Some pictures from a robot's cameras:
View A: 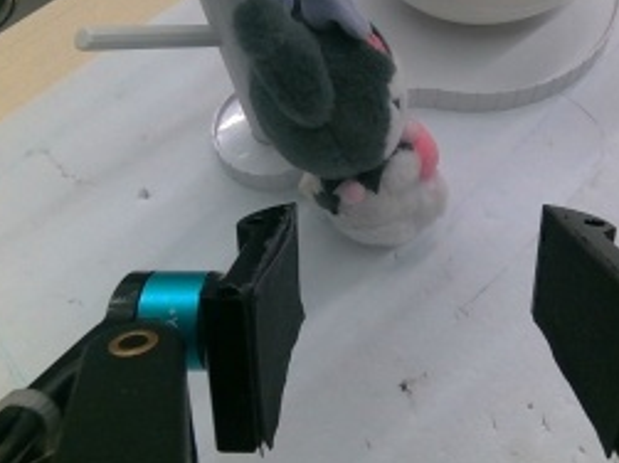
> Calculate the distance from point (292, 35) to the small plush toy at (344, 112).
It comes to 3.3 centimetres.
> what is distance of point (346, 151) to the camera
Somewhere near 18.3 centimetres.
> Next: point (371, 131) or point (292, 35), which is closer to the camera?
The nearer one is point (292, 35).
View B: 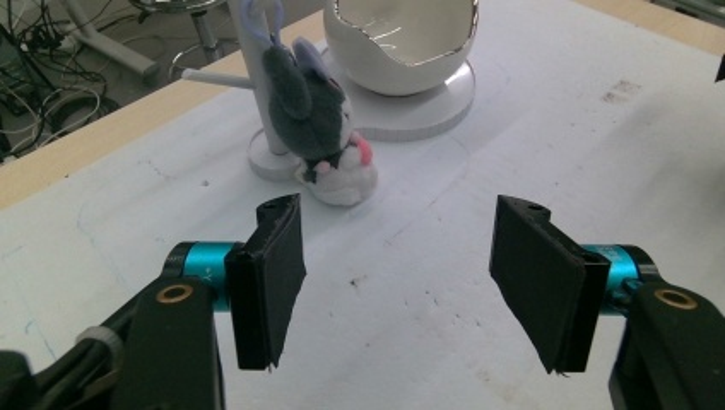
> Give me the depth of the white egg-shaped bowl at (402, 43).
About 36.6 centimetres from the camera.
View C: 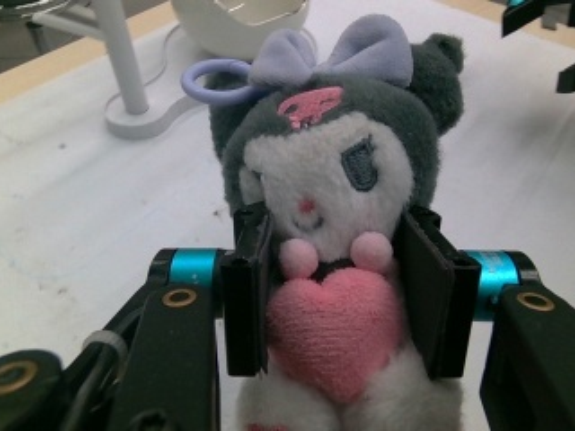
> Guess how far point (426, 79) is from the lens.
Point (426, 79) sits about 10.0 centimetres away.
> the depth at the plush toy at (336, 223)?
It's about 9.1 centimetres away.
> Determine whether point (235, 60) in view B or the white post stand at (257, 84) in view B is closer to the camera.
Should be the white post stand at (257, 84) in view B.
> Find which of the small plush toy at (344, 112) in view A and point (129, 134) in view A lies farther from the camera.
Point (129, 134) in view A is the farther one.
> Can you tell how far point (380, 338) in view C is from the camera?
Close to 8.0 centimetres.
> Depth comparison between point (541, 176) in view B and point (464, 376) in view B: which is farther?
Point (541, 176) in view B is the more distant one.
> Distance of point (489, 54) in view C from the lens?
Its depth is about 47.6 centimetres.
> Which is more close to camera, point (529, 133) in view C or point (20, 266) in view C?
Point (20, 266) in view C is nearer.
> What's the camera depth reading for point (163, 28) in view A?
It's about 18.4 centimetres away.
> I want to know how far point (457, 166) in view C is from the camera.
34.8 centimetres, roughly.
